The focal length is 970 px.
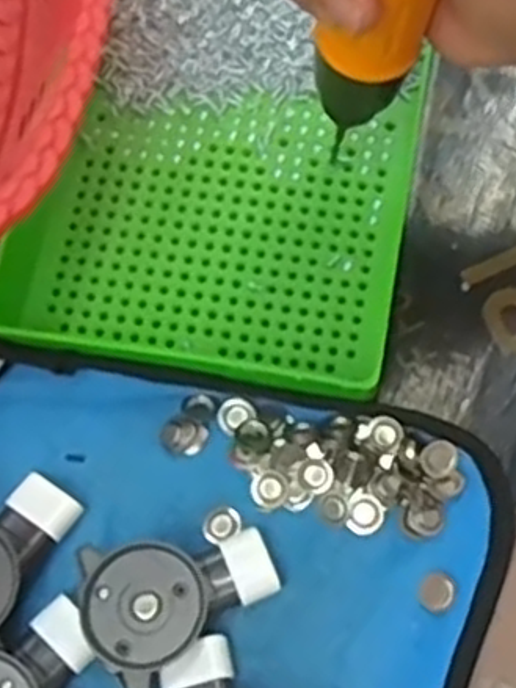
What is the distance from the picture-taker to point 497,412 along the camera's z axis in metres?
0.366

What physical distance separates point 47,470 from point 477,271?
185 millimetres

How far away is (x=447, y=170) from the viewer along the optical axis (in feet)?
1.314

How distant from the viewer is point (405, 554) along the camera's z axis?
352 mm

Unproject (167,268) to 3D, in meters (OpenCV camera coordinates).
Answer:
(-0.035, -0.030, 0.389)

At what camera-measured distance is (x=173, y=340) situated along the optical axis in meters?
0.379

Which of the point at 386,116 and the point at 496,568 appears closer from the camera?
the point at 496,568

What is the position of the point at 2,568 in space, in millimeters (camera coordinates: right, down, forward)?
(-88, 79, 351)

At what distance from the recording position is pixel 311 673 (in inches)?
13.66

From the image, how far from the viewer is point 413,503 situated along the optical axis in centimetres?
35.6

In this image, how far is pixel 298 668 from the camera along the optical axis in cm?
34.8

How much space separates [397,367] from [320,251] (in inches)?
2.18

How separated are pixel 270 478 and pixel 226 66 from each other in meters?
0.170

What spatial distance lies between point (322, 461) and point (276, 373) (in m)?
0.038

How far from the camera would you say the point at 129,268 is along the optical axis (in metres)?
0.391

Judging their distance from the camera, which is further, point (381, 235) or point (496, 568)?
point (381, 235)

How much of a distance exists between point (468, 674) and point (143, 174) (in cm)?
23.1

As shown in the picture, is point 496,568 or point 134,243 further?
point 134,243

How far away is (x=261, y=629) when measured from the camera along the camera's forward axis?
35.3 cm

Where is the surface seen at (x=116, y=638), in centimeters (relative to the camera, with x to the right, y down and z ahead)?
(-4.7, 10.1, 33.7)

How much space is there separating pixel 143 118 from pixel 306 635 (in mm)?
216
